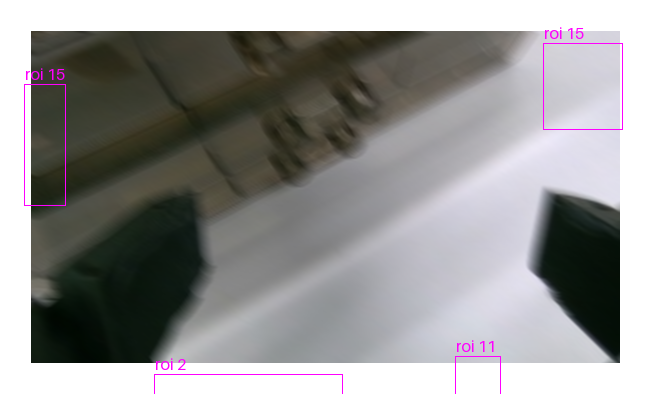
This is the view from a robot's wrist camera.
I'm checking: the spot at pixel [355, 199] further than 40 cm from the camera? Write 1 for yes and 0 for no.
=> 0
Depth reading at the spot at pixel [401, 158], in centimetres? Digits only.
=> 17.0
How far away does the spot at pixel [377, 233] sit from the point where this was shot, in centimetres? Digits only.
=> 15.9
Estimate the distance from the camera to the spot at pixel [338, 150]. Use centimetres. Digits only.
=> 15.2
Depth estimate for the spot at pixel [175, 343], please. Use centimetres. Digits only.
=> 14.5
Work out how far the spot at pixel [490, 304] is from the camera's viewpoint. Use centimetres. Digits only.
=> 14.9
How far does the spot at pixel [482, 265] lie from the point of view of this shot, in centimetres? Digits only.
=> 15.4
